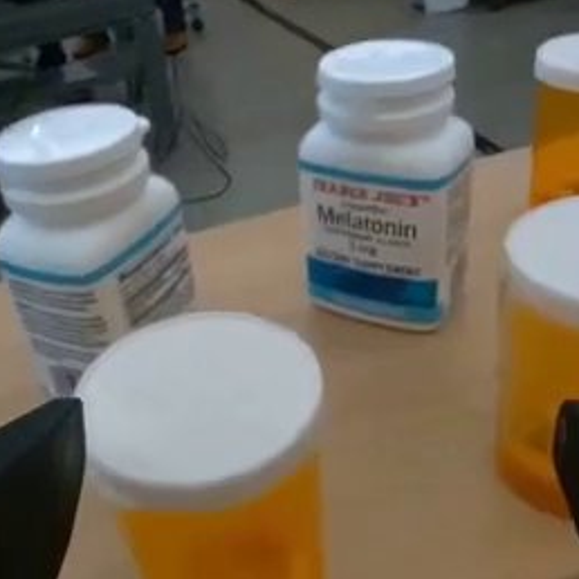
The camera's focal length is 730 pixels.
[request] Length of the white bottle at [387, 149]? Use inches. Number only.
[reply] 3.4
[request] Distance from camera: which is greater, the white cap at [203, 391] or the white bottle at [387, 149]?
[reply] white bottle
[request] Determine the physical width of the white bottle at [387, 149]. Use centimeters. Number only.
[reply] 5.0
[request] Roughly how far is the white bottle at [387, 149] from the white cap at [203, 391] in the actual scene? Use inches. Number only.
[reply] 4.2
